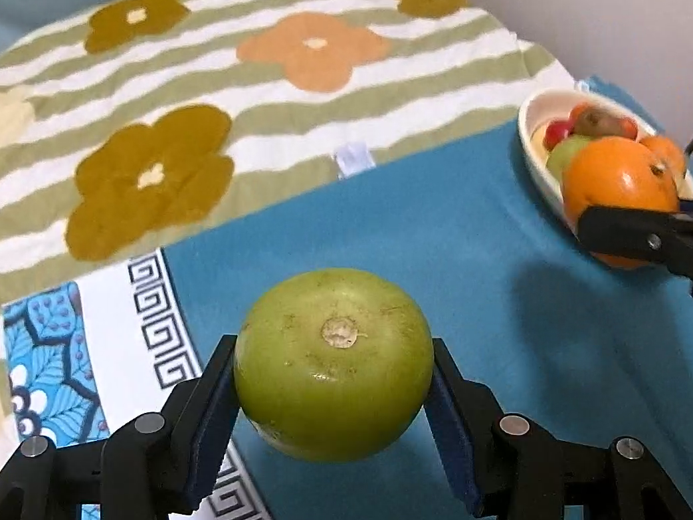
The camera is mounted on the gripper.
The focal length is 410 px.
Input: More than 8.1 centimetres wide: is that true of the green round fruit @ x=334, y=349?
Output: nope
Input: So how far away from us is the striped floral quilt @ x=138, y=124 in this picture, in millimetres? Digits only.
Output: 576
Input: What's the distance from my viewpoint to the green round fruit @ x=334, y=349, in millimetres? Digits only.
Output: 85
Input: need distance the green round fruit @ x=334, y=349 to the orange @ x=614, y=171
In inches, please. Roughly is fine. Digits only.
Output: 5
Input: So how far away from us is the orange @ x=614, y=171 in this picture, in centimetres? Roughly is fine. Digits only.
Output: 14
